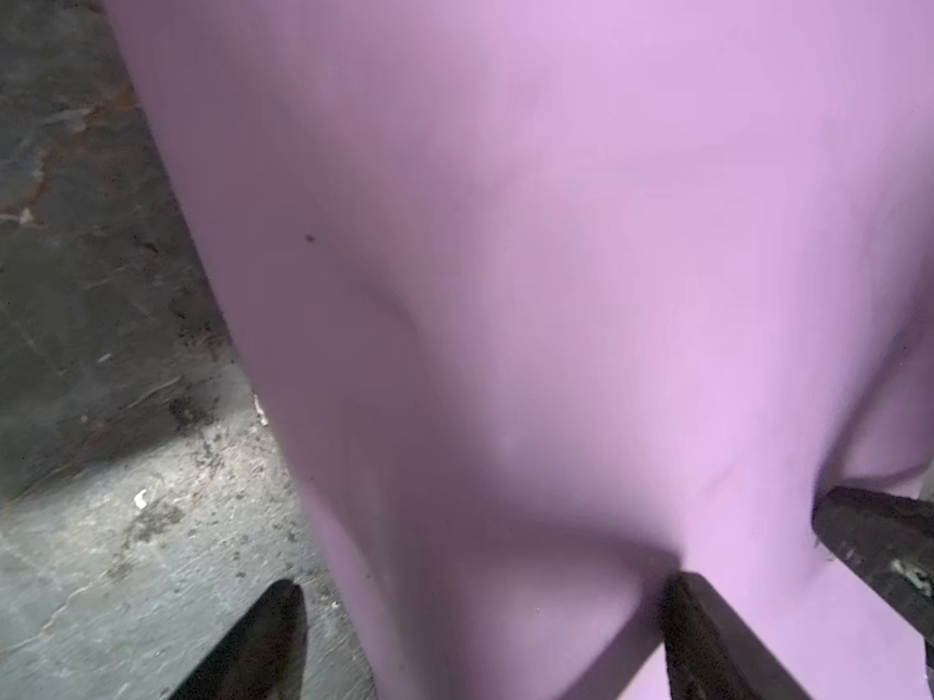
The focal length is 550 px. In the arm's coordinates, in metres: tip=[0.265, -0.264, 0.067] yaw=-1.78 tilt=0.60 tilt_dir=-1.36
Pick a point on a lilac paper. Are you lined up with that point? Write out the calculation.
Lilac paper: pixel (571, 94)
Where the gripper would land if it went straight down: (358, 462)
Gap right in the picture ≈ -0.006 m (measured parallel to the ground, though from here the point appears right of the landing spot)
Gap up in the picture ≈ 0.077 m
Picture right, in the arm's axes = (cos(yaw), sin(yaw)) = (cos(-1.78), sin(-1.78)) = (-0.208, -0.978)
Picture up, in the arm's axes = (-sin(yaw), cos(yaw)) = (0.978, -0.208)
Move = gap right × picture right + gap up × picture up = -0.006 × (-0.208, -0.978) + 0.077 × (0.978, -0.208) = (0.077, -0.010) m
Target = tip + move = (0.265, -0.264) + (0.077, -0.010) = (0.342, -0.274) m
Length of the move = √(0.077² + (-0.010)²) = 0.078 m
Lined up (within 0.02 m)? 0.078 ≥ 0.02, so no
